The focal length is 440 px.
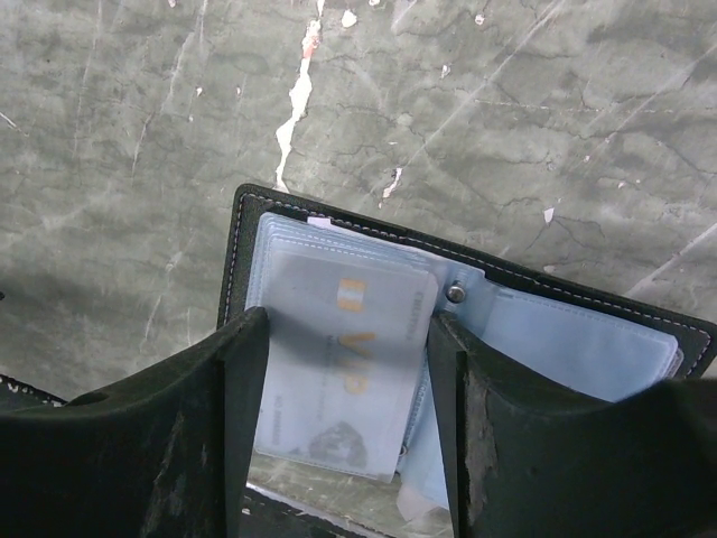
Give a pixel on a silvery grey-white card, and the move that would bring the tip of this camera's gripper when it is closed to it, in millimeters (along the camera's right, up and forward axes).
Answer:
(336, 376), offset (-8, -22, 7)

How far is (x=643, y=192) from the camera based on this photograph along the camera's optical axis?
12.6cm

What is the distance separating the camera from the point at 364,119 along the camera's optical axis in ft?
0.435

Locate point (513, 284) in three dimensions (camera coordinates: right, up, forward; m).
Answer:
(0.047, -0.006, 0.141)

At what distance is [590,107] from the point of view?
12.0cm

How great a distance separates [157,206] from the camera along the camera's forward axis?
0.158m

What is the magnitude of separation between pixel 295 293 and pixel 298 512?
12.5 cm

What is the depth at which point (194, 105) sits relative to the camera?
141 millimetres

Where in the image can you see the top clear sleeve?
(290, 249)

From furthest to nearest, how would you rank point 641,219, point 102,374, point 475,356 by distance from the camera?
1. point 102,374
2. point 641,219
3. point 475,356

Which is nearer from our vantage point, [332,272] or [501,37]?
[501,37]

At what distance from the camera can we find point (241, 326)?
128 millimetres

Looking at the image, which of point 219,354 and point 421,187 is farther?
point 421,187

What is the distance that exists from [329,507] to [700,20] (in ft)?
0.724

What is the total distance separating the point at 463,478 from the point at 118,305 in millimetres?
153

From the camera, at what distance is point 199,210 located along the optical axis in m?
0.155

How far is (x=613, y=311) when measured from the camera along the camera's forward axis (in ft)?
0.453

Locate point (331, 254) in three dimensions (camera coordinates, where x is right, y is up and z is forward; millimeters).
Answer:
(-11, 3, 139)

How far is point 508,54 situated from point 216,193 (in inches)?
3.99

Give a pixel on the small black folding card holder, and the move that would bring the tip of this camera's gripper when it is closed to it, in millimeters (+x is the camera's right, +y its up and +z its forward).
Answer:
(583, 342), offset (69, -6, -17)
